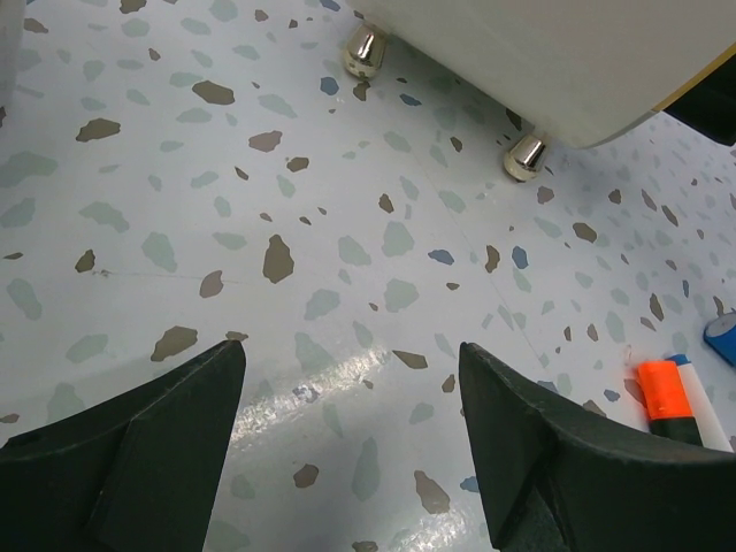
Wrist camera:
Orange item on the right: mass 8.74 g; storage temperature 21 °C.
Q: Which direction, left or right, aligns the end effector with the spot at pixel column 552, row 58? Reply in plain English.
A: Pretty sure it's right.
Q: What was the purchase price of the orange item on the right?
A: The photo cannot show its price.
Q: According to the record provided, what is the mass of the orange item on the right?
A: 8.74 g
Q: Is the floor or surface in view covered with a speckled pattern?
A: Yes, it is.
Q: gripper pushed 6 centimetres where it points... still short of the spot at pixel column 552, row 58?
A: yes
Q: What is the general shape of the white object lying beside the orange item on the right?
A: Long and narrow, like a rod.
